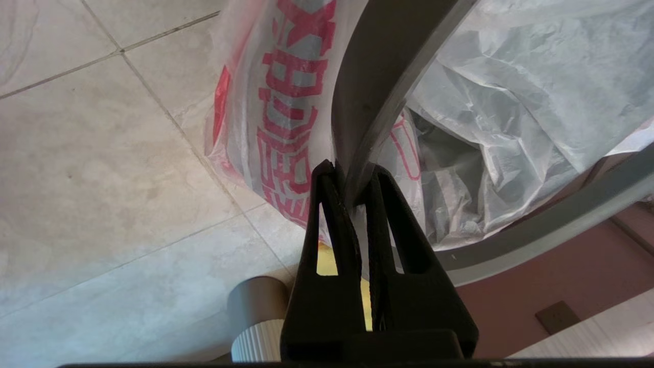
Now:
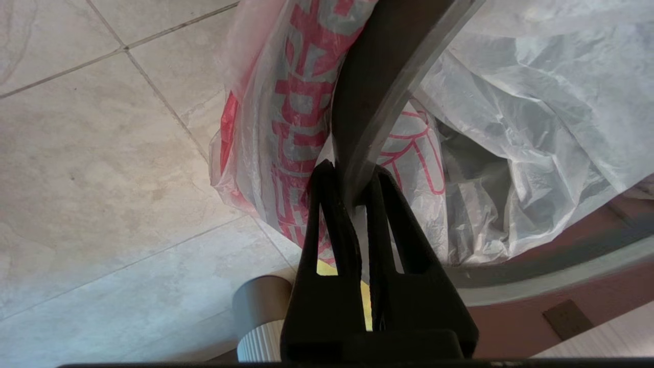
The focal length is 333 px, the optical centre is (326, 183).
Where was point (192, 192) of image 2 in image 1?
[186, 191]
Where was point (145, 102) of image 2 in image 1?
[140, 103]
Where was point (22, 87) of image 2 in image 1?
[23, 88]
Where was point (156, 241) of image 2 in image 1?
[151, 240]
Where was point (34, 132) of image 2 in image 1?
[34, 131]
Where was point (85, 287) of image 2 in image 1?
[81, 286]
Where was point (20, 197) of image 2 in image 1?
[19, 194]
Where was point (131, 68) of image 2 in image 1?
[126, 70]
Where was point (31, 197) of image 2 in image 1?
[29, 195]
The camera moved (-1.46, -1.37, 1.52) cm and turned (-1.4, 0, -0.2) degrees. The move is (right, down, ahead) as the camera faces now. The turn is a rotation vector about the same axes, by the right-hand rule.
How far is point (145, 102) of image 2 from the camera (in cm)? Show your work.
Match in image 1: (140, 103)
Lens distortion: small
Without the rotation = (140, 103) rotated by (1.4, 0, 0.2) degrees = (139, 94)
Parallax in y = 94 − 102 = -8 px, too small to triangulate
Estimated depth ≈ 35.9 cm
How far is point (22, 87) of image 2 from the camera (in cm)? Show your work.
Match in image 1: (23, 88)
Lens distortion: small
Without the rotation = (23, 88) rotated by (1.4, 0, 0.2) degrees = (21, 78)
Parallax in y = 78 − 87 = -9 px, too small to triangulate
Estimated depth ≈ 31.0 cm
